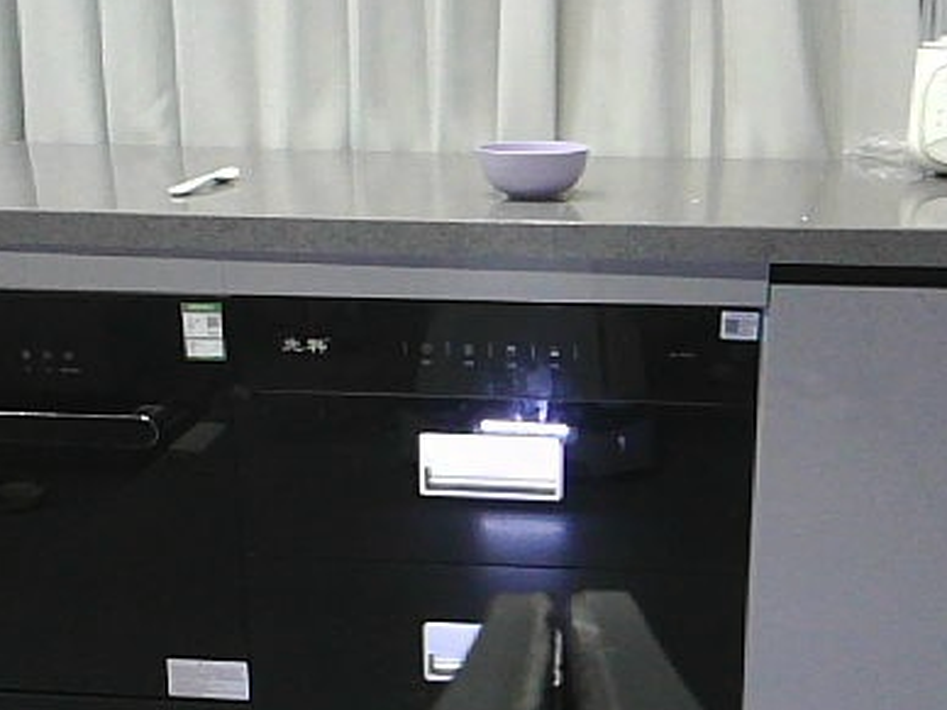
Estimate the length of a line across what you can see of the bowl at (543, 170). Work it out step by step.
Real span ≈ 11.1 cm
Endpoints: (484, 170), (582, 170)
Apparent span = 582 - 484 = 98 px
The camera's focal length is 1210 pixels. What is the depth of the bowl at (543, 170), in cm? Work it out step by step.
Distance from the camera = focal length · real span / apparent span = 1210 · 11.1 / 98 = 137.1 cm
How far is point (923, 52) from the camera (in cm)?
159.3
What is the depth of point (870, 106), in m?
1.835
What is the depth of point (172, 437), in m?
1.381
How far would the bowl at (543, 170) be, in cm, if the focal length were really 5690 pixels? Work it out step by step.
Distance from the camera = focal length · real span / apparent span = 5690 · 11.1 / 98 = 644.5 cm
